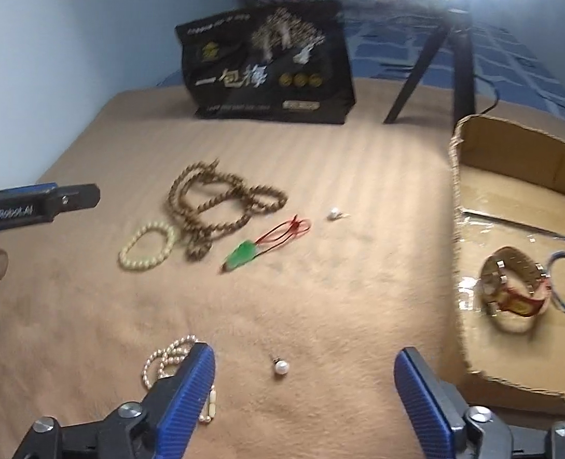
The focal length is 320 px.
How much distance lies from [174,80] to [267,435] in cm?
77.9

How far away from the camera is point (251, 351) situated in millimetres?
209

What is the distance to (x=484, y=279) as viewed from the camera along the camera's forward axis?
19.1 centimetres

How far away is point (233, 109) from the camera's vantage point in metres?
0.440

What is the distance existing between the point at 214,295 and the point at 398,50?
71.8cm

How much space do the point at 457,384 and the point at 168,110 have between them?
0.565 m

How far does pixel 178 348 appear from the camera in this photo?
0.711ft

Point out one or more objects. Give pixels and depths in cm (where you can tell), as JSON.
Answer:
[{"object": "pearl stud", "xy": [281, 365], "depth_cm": 19.4}, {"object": "cardboard box", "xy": [531, 395], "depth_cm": 10.3}, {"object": "watch", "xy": [511, 287]}, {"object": "white pearl strand", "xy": [168, 361]}]

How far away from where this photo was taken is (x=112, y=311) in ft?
0.820

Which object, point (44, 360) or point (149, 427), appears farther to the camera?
point (44, 360)

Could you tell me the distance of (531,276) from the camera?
19.2cm

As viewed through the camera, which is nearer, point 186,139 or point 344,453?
point 344,453

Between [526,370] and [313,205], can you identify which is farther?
[313,205]

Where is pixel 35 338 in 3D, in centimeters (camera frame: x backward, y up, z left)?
(-24.4, -10.3, 26.1)

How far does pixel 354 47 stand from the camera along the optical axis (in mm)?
673

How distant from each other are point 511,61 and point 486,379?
35.84 inches

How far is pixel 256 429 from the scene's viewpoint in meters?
0.171

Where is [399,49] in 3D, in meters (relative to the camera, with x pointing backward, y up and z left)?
(-0.655, 0.450, -0.275)
